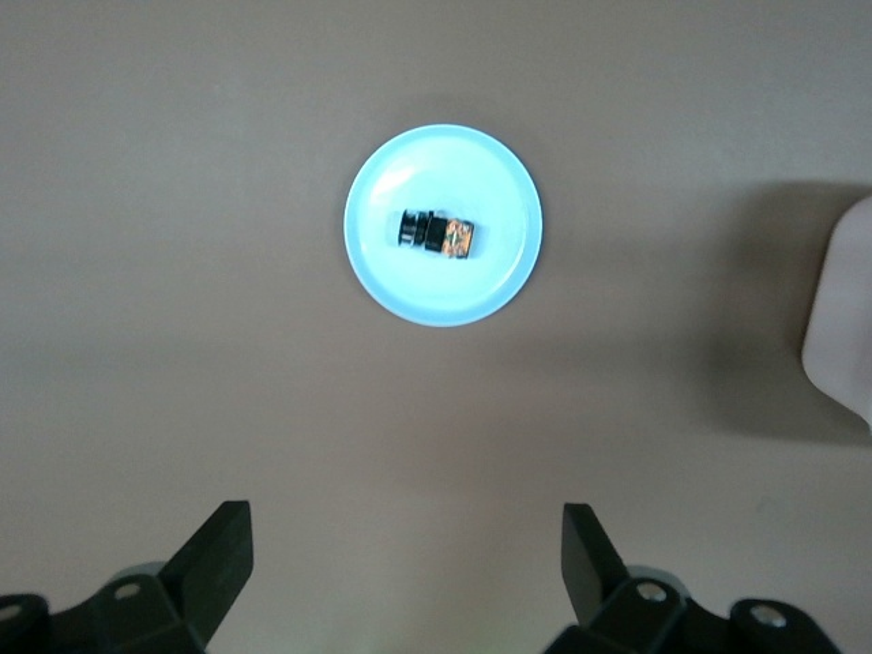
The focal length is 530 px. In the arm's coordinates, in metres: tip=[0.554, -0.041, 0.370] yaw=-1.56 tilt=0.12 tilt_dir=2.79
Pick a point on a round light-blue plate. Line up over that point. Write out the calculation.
Round light-blue plate: pixel (397, 279)
Going straight down, the gripper lands at: (446, 322)
Error right in the picture ≈ -0.048 m
Error up in the picture ≈ 0.041 m
Picture right, in the arm's axes = (cos(yaw), sin(yaw)) = (cos(-1.56), sin(-1.56)) = (0.011, -1.000)
Picture up, in the arm's axes = (-sin(yaw), cos(yaw)) = (1.000, 0.011)
Move = error right × picture right + error up × picture up = -0.048 × (0.011, -1.000) + 0.041 × (1.000, 0.011) = (0.040, 0.048) m
New position = tip + move = (0.554, -0.041) + (0.040, 0.048) = (0.594, 0.007) m
Length of the move = √(0.040² + 0.048²) = 0.062 m
Lined up before moving (within 0.02 m)? 0.062 ≥ 0.02, so no
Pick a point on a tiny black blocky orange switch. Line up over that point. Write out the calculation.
Tiny black blocky orange switch: pixel (438, 233)
Going straight down, the gripper lands at: (446, 322)
Error right in the picture ≈ -0.005 m
Error up in the picture ≈ 0.085 m
Picture right, in the arm's axes = (cos(yaw), sin(yaw)) = (cos(-1.56), sin(-1.56)) = (0.011, -1.000)
Picture up, in the arm's axes = (-sin(yaw), cos(yaw)) = (1.000, 0.011)
Move = error right × picture right + error up × picture up = -0.005 × (0.011, -1.000) + 0.085 × (1.000, 0.011) = (0.085, 0.006) m
New position = tip + move = (0.554, -0.041) + (0.085, 0.006) = (0.639, -0.035) m
Length of the move = √(0.085² + 0.006²) = 0.085 m
Lined up before moving (within 0.02 m)? 0.085 ≥ 0.02, so no
